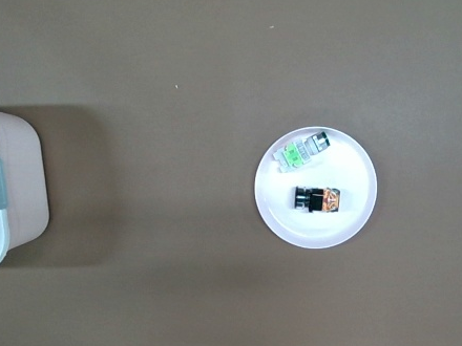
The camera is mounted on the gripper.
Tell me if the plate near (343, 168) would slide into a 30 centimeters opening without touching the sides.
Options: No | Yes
Yes
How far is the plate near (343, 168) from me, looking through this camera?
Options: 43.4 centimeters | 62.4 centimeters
62.4 centimeters
